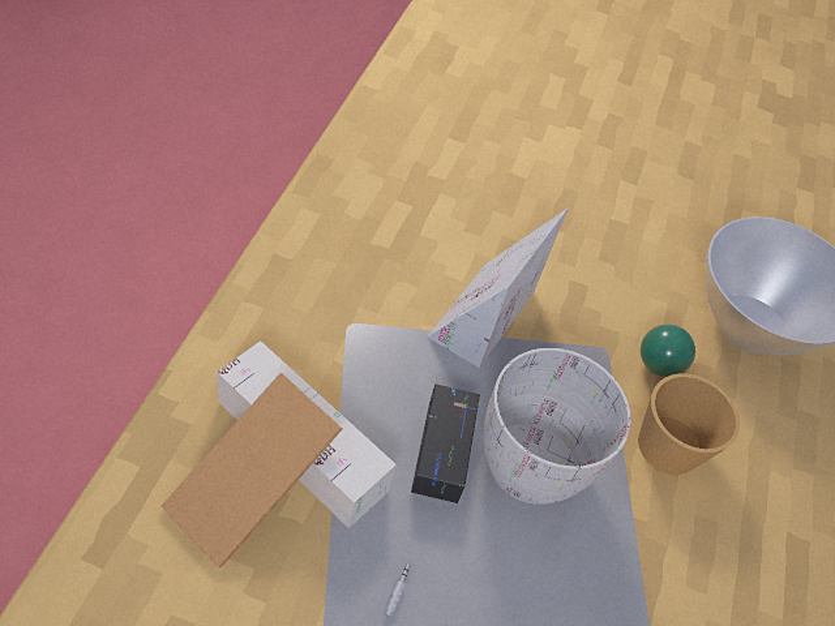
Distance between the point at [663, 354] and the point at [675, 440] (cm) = 8.9
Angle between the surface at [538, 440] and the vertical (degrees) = 90
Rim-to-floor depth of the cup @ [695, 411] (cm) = 4.5
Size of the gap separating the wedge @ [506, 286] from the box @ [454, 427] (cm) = 4.2
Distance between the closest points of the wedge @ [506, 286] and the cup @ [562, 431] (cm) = 4.3
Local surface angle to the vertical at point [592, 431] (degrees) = 11
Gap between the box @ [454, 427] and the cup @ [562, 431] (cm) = 0.7
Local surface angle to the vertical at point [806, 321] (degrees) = 35
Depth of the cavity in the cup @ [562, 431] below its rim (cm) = 7.9
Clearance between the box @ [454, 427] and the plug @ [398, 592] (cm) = 5.2
